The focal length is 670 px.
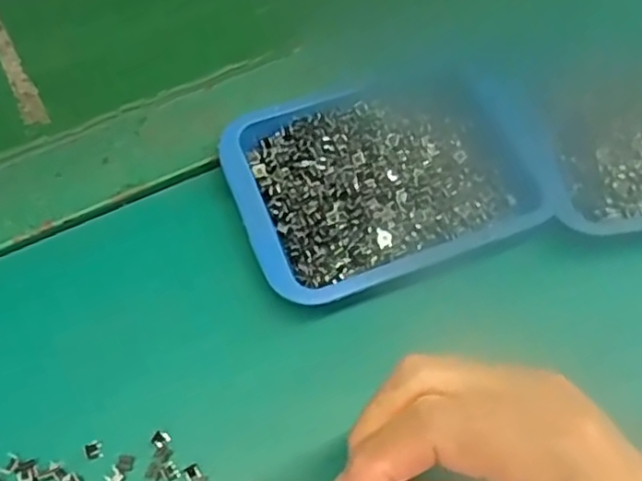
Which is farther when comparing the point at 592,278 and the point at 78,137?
the point at 78,137

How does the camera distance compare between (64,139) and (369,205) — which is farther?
(64,139)

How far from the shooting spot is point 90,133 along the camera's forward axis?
0.38 m

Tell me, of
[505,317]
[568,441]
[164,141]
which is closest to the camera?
[568,441]

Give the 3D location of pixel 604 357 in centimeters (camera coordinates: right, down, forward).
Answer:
(13.8, 5.7, 32.7)

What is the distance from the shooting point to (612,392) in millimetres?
322

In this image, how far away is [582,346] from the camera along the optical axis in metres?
0.33

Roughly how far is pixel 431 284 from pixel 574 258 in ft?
0.24

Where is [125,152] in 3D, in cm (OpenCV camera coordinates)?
(-10.8, -4.9, 37.2)

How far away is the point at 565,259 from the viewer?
1.107ft

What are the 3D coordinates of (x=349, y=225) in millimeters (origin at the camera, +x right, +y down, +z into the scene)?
(14, -8, 342)

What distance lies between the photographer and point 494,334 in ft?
1.09

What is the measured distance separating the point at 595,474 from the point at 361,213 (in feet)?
0.59

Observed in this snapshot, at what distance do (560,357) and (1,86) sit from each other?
354 mm

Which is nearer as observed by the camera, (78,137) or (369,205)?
(369,205)

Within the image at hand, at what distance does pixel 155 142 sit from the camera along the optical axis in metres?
0.38

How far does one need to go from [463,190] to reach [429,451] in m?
0.19

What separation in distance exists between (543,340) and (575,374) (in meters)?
0.02

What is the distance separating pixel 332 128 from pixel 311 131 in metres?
0.01

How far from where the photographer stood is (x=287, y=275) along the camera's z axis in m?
0.32

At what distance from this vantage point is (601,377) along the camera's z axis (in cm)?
32.4

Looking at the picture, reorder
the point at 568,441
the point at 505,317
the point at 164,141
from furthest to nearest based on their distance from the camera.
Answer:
the point at 164,141
the point at 505,317
the point at 568,441

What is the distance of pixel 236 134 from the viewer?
35.8 cm
